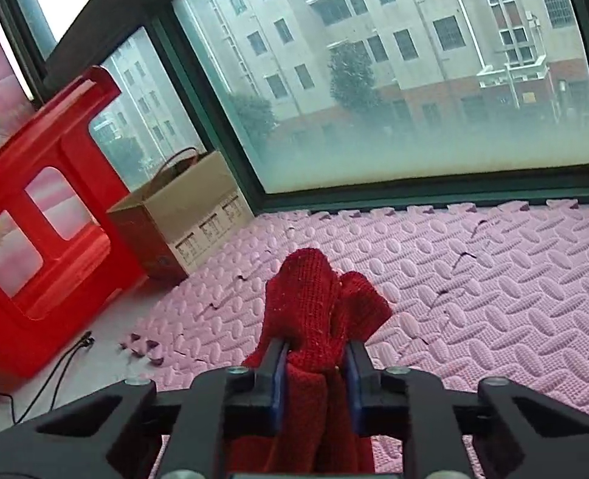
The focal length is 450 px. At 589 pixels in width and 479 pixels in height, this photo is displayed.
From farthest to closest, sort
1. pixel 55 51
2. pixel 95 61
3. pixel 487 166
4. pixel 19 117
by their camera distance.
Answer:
pixel 19 117
pixel 55 51
pixel 95 61
pixel 487 166

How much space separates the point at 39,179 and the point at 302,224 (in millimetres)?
819

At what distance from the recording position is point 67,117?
693 millimetres

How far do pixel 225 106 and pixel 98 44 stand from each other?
34.8 centimetres

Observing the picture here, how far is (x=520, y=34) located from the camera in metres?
0.388

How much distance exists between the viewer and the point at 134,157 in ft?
2.995

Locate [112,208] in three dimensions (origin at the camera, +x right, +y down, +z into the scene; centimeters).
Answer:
(-31.5, -5.4, 73.7)

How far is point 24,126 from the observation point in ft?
2.253

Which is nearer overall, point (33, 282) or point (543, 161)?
point (543, 161)

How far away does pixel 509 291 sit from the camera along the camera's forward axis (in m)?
0.339

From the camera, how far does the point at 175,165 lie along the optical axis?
2.695 ft

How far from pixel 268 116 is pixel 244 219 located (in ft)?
0.585

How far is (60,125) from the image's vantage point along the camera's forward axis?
68.2 cm

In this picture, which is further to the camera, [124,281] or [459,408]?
[124,281]

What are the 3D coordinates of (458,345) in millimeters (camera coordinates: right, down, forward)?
(122, 80, 319)

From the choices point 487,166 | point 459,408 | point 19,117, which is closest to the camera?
point 459,408

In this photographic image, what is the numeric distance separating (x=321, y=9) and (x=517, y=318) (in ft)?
1.409

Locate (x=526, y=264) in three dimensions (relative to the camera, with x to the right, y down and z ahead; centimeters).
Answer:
(20.1, 2.1, 35.6)

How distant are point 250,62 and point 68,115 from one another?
33.3 cm

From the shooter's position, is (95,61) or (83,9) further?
(95,61)

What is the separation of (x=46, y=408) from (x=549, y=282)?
1.993 feet

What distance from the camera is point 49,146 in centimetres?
66.6

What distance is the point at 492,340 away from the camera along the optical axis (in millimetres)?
305
